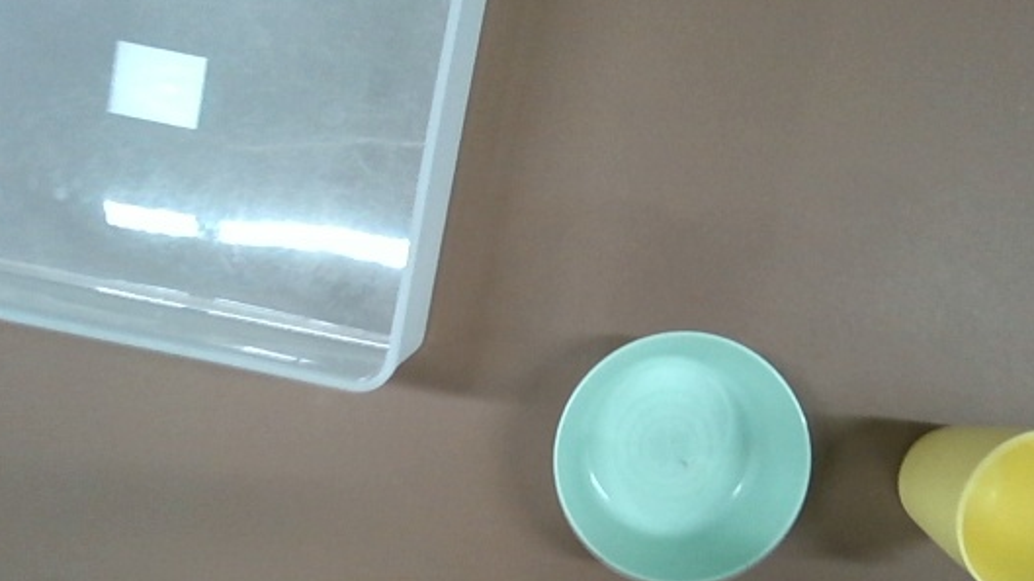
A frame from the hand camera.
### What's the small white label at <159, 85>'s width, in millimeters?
46

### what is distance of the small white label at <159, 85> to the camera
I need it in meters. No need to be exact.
0.38

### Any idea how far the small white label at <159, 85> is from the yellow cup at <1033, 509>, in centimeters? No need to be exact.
48

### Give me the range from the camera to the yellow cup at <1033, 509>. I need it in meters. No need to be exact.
0.37

